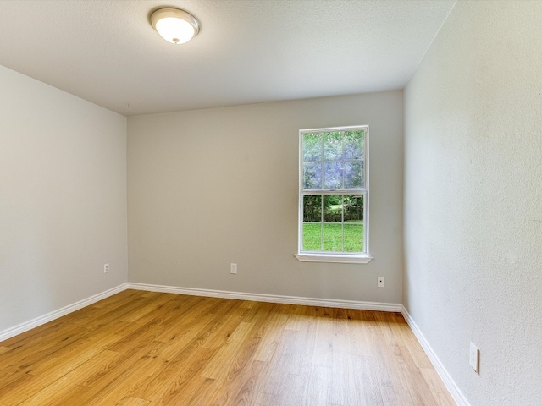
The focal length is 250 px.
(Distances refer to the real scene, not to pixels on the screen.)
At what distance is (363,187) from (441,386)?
74.5 inches

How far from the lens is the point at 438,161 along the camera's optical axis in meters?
1.84

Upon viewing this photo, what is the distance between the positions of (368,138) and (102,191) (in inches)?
133

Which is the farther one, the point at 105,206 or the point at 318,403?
the point at 105,206

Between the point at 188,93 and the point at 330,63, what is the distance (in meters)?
1.58

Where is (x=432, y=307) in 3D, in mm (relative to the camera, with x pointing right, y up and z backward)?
(1260, -817, -1961)

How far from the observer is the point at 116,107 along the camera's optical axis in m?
3.27

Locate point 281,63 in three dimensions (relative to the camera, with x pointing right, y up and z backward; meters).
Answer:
(0.09, 1.23, -2.20)

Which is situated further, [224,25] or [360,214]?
[360,214]

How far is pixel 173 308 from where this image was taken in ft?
9.68

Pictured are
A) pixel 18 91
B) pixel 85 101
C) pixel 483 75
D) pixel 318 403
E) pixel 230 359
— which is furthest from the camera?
pixel 85 101

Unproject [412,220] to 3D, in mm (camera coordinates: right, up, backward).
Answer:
(1389, -171, -2475)

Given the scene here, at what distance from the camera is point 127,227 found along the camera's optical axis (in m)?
3.63

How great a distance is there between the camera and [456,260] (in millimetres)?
1583

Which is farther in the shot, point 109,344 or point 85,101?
point 85,101

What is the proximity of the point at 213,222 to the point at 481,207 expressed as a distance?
2.74 metres

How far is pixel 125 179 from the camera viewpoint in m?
3.62

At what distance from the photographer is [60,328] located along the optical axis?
246 centimetres

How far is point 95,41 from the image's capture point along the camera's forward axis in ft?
6.25

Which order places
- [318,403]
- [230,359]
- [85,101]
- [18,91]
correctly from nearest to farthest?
1. [318,403]
2. [230,359]
3. [18,91]
4. [85,101]

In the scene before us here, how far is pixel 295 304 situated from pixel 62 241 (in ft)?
8.98

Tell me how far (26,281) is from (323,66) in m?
3.47

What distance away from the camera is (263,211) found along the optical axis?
3.15 metres
